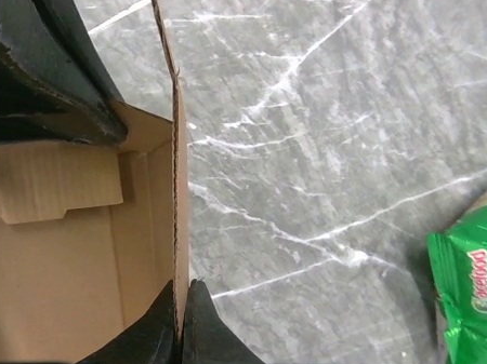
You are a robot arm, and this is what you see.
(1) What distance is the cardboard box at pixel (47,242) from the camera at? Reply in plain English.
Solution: I'd estimate 25.4 cm.
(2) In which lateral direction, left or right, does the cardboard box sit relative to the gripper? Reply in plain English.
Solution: Hmm, left.
